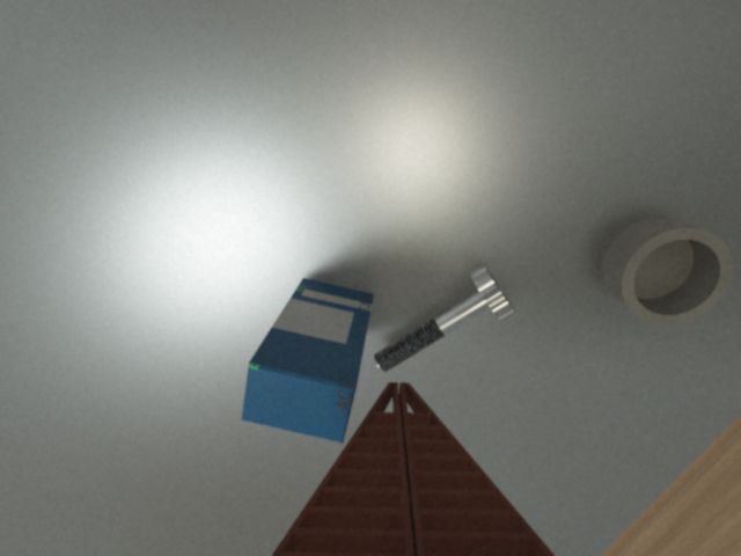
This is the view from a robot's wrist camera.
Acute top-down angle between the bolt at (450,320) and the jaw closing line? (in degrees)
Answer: Roughly 38°.
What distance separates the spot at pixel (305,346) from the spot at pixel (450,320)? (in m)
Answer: Roughly 0.067 m.
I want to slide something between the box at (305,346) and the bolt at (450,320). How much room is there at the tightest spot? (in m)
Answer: Roughly 0.007 m.
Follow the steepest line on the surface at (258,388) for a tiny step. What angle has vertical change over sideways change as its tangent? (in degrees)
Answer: Roughly 0°.
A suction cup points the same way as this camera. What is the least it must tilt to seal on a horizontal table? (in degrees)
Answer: Roughly 21°.
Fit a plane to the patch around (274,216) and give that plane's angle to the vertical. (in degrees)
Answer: Roughly 90°.
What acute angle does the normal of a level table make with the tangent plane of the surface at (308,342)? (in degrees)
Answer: Roughly 0°.
